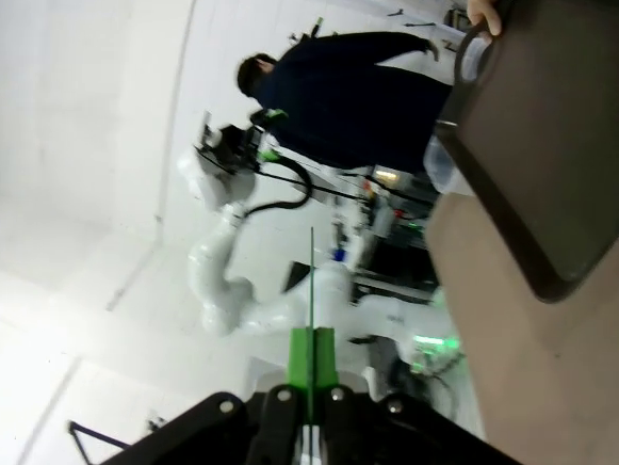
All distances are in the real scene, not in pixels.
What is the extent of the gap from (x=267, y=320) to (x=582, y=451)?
2.825 ft

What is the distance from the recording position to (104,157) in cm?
334.5

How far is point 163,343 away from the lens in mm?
2840

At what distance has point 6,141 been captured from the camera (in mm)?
3209

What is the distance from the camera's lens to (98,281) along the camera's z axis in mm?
3124

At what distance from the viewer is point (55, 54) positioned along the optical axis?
9.166 ft

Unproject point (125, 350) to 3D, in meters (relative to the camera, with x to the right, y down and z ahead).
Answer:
(-1.438, 0.911, 2.645)

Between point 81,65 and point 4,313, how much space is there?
2.30 metres

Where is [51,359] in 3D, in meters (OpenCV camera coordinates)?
(-1.930, 0.938, 2.285)

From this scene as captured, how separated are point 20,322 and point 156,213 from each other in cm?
174.1

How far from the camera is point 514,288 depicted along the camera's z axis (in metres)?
0.56

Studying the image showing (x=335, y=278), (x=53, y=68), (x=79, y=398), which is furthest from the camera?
(x=53, y=68)

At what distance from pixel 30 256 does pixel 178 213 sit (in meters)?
1.60

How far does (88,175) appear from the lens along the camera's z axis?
135.42 inches

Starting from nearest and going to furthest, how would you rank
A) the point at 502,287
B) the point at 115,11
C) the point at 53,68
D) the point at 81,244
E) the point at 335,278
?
the point at 502,287 < the point at 335,278 < the point at 115,11 < the point at 53,68 < the point at 81,244

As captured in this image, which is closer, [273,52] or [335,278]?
[335,278]

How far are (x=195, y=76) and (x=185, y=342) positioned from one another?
2.24 meters

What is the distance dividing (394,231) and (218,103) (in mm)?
1949

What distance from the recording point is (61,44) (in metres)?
2.75

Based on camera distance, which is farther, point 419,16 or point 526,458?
point 419,16

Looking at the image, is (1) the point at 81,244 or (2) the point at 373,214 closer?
(2) the point at 373,214

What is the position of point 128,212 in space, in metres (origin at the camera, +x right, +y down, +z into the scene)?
(-1.873, -0.214, 3.655)

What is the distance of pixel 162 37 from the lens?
2791mm
